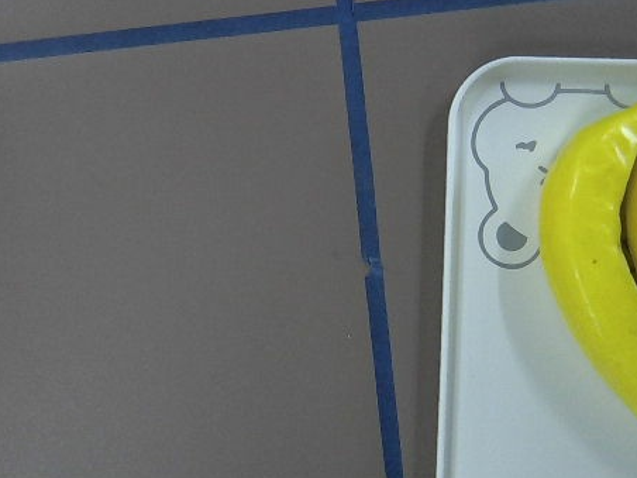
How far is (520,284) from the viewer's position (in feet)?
1.19

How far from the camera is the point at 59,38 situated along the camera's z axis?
34.1 cm

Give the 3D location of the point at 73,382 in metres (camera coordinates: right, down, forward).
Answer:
(-0.135, 0.080, 0.361)

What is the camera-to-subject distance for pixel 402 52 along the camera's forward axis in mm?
349

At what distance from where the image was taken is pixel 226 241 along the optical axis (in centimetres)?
35.6

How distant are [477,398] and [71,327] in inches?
8.86

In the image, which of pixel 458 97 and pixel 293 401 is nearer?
pixel 458 97

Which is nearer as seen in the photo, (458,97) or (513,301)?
(458,97)

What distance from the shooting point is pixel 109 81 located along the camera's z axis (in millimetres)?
345

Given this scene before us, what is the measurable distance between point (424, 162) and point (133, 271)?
0.17 meters

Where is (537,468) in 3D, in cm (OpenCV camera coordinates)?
(11.9, 12.4, 36.8)

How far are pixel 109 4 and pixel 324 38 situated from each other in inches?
4.60

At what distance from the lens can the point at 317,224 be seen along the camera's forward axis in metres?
0.36

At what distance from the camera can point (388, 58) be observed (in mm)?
349

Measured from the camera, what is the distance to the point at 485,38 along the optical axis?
350mm

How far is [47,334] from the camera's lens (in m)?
0.36

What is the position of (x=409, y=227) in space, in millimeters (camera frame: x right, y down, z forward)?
(49, -6, 359)

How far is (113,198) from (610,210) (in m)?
0.26

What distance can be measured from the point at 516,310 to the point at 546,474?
90 millimetres

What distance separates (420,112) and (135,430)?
23.5cm
